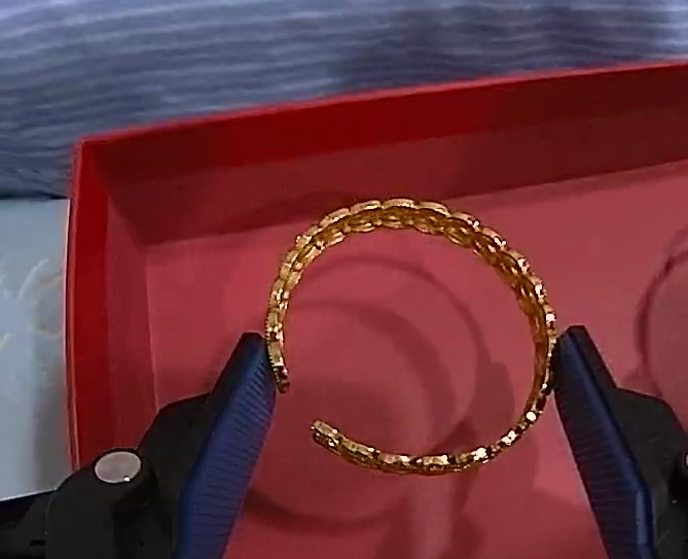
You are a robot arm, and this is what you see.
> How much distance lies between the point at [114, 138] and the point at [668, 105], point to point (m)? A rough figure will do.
0.14
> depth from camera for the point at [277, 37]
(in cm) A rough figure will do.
18
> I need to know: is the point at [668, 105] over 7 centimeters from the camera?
Yep.
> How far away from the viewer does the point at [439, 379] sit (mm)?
153
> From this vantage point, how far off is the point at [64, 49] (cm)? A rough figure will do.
17
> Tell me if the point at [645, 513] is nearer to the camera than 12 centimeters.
Yep.
